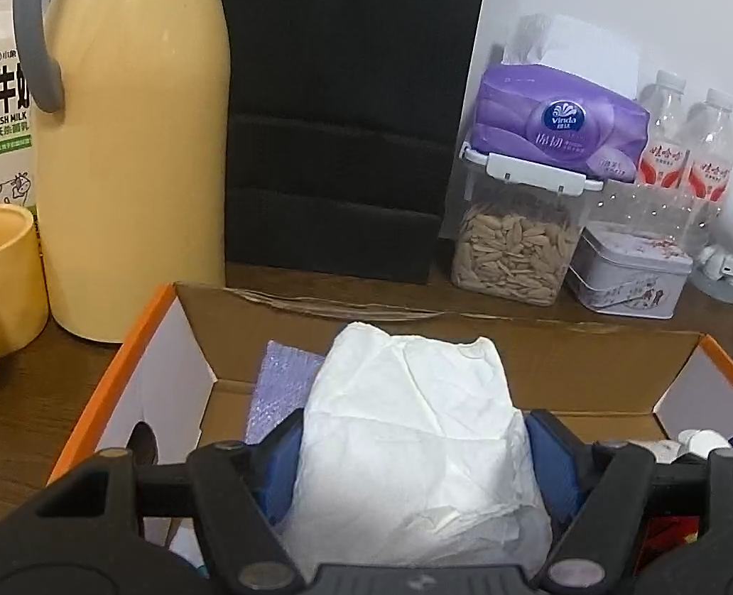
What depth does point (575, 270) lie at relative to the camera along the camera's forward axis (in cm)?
47.5

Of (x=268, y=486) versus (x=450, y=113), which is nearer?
(x=268, y=486)

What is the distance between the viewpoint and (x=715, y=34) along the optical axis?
43.2 cm

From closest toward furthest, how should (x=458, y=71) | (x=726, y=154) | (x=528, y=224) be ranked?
1. (x=458, y=71)
2. (x=528, y=224)
3. (x=726, y=154)

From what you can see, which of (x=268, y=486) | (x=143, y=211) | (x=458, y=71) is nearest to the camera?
(x=268, y=486)

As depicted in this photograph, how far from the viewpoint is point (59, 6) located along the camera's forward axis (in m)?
0.237

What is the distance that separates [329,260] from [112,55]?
0.257m

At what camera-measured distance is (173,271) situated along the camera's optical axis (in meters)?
0.331

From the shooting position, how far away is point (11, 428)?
9.94 inches

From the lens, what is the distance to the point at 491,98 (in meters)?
0.376

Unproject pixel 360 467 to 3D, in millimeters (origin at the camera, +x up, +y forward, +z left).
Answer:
(-41, 125, 2)

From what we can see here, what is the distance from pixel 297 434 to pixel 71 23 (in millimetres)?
261

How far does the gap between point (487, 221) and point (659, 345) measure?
178mm

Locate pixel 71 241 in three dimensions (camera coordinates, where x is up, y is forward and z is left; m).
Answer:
(0.034, 0.297, 0.187)

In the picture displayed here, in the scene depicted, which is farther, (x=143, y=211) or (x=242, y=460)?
(x=143, y=211)

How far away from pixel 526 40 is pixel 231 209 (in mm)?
301

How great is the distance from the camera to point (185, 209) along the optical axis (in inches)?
12.65

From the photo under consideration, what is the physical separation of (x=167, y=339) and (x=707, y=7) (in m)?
0.590

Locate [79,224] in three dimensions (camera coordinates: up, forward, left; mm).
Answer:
(44, 291, 178)

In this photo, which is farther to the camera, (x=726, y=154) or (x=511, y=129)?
(x=726, y=154)

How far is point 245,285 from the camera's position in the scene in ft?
1.425

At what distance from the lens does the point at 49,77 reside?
0.230m

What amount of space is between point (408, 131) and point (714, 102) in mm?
345
